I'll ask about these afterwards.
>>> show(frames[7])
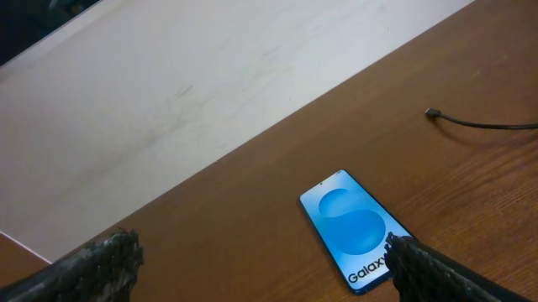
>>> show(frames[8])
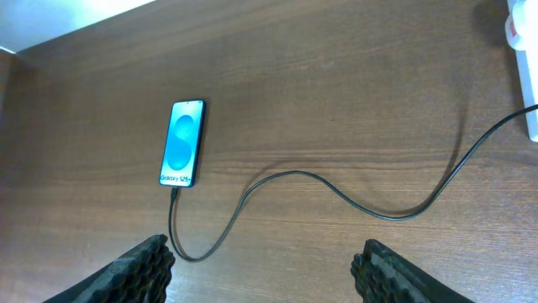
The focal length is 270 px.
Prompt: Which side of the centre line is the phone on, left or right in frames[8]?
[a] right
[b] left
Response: [b]

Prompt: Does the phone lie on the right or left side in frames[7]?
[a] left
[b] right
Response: [b]

